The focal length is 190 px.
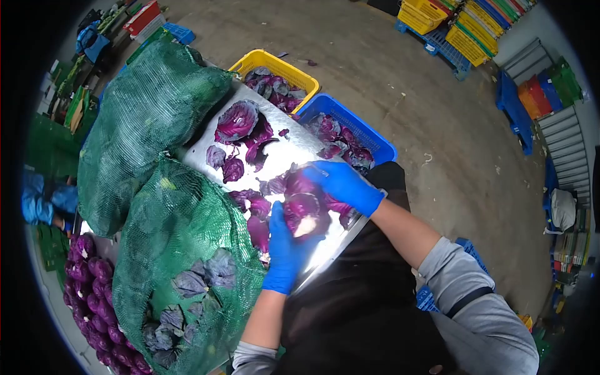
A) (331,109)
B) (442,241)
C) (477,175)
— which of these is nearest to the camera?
(442,241)

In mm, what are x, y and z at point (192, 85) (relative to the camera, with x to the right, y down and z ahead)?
(-331, -277, 381)

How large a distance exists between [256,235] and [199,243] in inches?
6.91

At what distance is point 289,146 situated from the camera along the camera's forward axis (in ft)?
1.635

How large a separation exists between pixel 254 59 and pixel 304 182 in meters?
1.233

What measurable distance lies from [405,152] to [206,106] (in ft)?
4.797

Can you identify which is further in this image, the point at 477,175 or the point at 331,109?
the point at 477,175

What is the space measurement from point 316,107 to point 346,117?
211mm

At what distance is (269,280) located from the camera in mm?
330

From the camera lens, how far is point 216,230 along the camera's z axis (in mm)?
448

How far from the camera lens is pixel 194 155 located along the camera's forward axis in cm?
48.7

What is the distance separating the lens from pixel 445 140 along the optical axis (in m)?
1.548

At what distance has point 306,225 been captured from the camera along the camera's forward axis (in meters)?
0.368

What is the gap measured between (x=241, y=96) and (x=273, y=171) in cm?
26.6

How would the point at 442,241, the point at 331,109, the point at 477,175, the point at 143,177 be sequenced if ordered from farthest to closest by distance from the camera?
the point at 477,175
the point at 331,109
the point at 143,177
the point at 442,241

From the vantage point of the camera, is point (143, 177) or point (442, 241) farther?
point (143, 177)

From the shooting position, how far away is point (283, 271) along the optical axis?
0.328m

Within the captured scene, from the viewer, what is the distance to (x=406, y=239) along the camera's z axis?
0.941 ft

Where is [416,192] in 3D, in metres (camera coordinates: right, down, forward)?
(0.821, 0.025, 1.434)

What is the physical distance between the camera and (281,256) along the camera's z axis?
33.9 cm

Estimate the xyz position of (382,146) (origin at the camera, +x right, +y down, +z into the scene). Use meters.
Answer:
(0.411, -0.266, 1.132)

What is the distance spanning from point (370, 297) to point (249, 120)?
52.3cm
